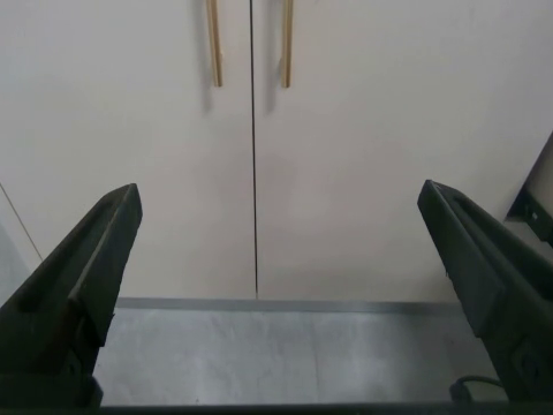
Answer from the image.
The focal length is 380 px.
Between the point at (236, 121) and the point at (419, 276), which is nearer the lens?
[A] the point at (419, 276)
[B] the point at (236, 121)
B
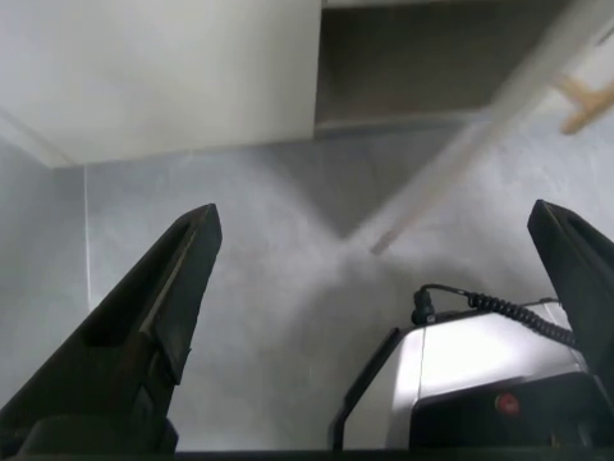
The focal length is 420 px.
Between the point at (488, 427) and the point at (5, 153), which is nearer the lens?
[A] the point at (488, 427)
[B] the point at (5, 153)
A
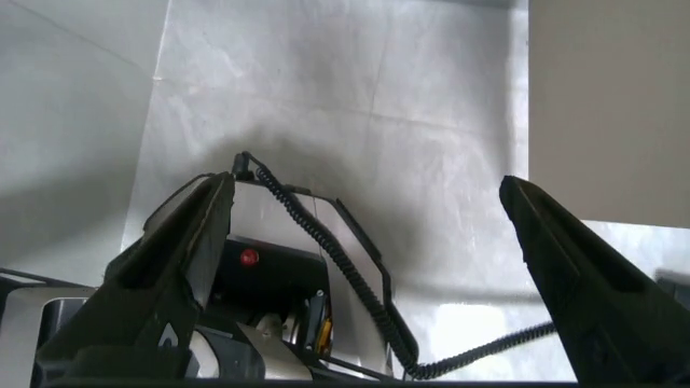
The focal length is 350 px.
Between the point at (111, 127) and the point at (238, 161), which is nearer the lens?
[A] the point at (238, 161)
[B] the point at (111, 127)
A
